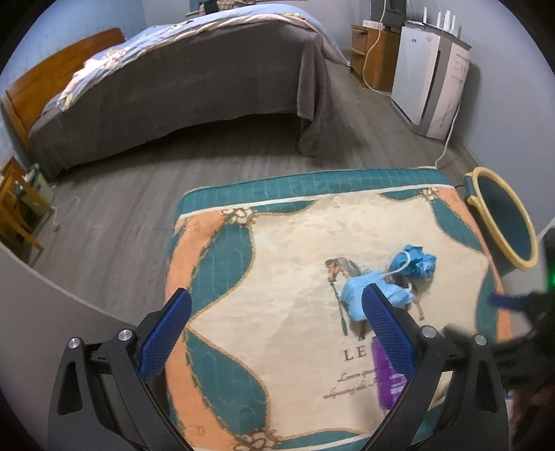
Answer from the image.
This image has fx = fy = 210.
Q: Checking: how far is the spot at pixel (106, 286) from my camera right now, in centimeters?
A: 48.8 centimeters
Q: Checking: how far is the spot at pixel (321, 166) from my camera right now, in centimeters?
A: 70.4 centimeters
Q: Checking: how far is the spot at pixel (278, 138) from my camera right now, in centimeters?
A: 81.0 centimeters
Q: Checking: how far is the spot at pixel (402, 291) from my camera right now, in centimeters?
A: 20.4 centimeters
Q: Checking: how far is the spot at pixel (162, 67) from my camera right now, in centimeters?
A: 51.0 centimeters
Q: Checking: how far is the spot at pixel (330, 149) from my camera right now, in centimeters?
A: 76.2 centimeters
